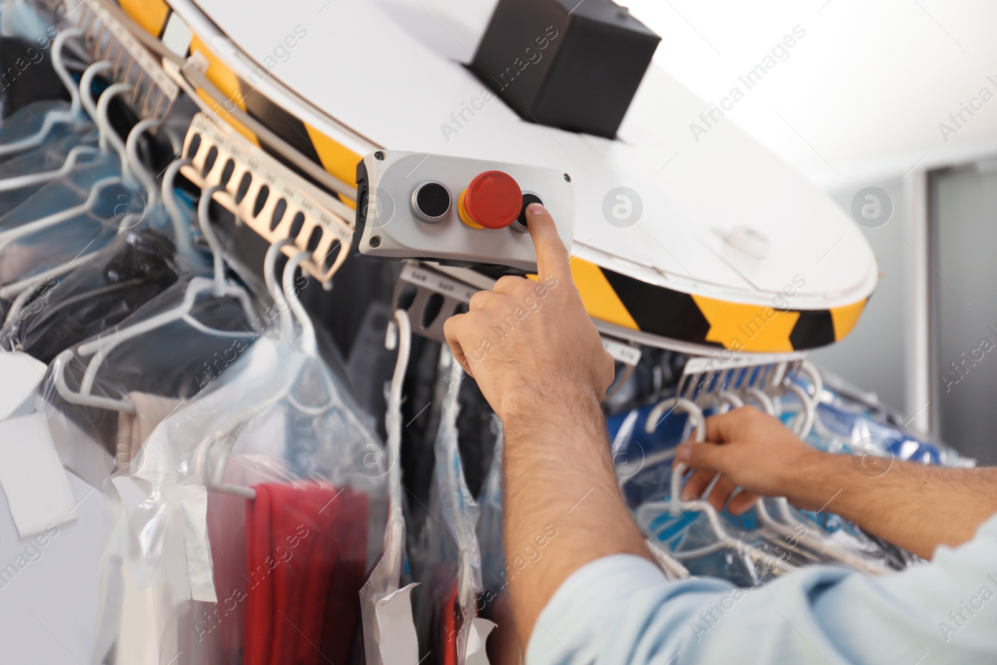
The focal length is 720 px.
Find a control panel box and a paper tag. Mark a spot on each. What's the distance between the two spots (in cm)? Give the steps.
Control panel box: at (456, 209), depth ≈ 58.3 cm
Paper tag: at (195, 538), depth ≈ 53.9 cm
Offset across the image ≈ 31.7 cm
Depth offset = 58.3 − 53.9 = 4.4 cm
Distance = √(offset across the image² + depth offset²) = √(31.7² + 4.4²) = 32.0 cm
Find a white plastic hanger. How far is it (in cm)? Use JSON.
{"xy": [308, 346], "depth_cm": 68.6}
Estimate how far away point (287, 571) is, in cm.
58.4
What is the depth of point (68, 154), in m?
0.845
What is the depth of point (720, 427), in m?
0.899
